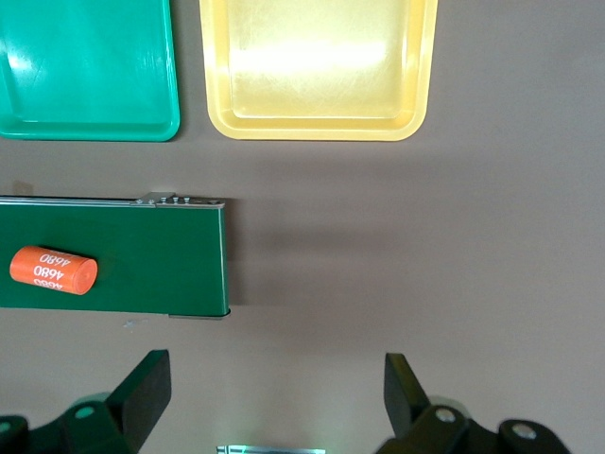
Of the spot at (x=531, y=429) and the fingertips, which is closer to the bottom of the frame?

The spot at (x=531, y=429) is closer to the bottom edge than the fingertips.

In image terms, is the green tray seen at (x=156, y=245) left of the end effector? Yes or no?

Yes.

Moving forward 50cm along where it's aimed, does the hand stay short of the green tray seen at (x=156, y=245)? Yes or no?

No.

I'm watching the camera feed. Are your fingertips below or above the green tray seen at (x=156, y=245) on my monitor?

The fingertips appear below the green tray seen at (x=156, y=245) in the shot.

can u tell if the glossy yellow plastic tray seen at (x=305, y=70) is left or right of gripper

Right.

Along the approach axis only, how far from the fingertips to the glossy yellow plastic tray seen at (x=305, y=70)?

Around 316mm to go.

